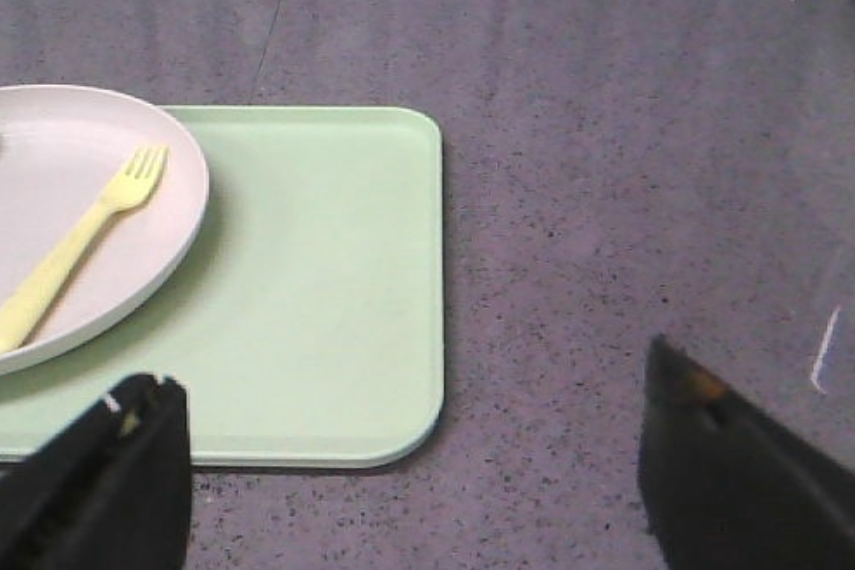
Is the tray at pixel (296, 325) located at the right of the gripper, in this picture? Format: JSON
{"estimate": false}

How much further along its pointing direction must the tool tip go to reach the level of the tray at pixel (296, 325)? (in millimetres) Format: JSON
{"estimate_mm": 262}

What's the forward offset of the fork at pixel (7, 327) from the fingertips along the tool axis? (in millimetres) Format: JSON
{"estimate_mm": 258}

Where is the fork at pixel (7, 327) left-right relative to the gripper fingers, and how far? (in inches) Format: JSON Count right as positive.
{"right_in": -7.3}

